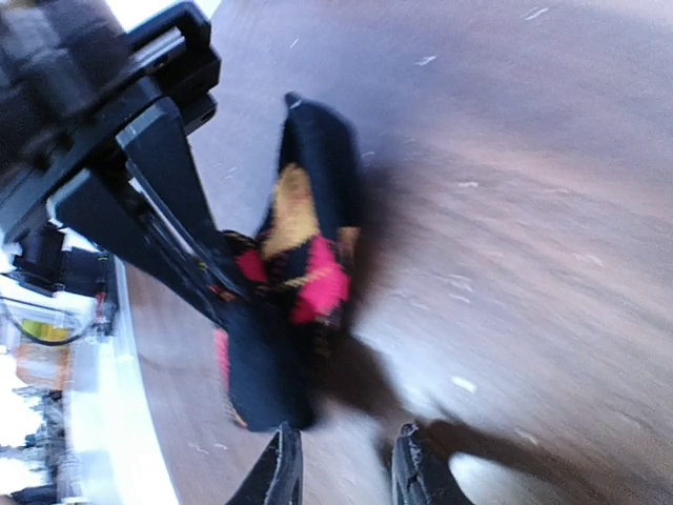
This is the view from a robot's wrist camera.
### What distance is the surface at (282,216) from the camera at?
Roughly 5.8 in.

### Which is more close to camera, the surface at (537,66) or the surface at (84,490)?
The surface at (537,66).

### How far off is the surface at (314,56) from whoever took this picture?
Roughly 7.3 in.

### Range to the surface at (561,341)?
Roughly 2.9 in.

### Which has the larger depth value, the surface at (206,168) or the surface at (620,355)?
The surface at (206,168).

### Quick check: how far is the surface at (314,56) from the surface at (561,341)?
Roughly 7.4 in.

